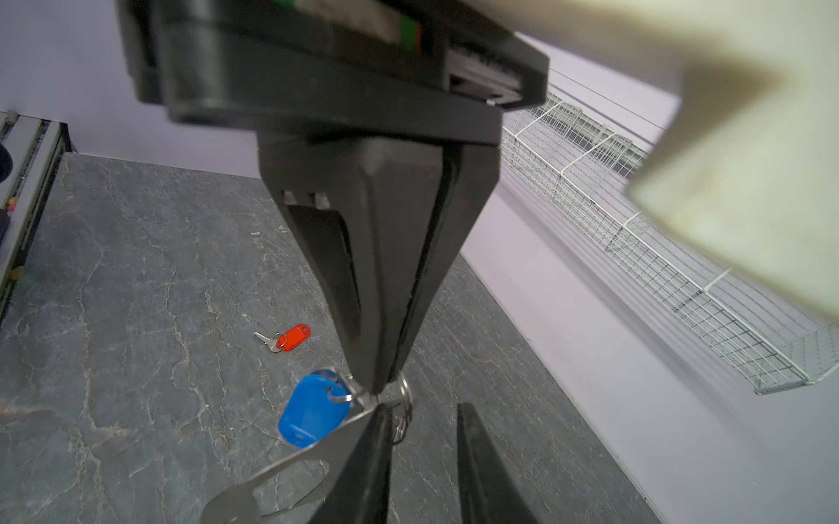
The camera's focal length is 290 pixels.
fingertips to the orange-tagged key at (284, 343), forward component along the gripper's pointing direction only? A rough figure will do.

23 centimeters

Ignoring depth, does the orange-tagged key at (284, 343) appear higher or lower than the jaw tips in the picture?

higher

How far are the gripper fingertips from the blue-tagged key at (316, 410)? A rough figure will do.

4 centimeters

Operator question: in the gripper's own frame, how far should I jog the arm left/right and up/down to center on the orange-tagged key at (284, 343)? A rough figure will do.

18 centimeters left; 18 centimeters down

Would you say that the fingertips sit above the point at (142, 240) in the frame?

no

